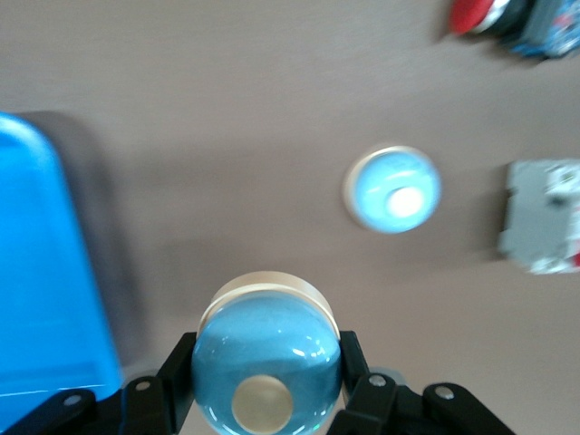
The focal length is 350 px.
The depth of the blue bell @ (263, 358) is 116 mm.
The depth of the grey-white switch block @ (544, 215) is 237 mm.
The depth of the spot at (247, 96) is 247 mm.
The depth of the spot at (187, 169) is 261 mm.
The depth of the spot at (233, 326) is 121 mm.
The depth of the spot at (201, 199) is 268 mm.
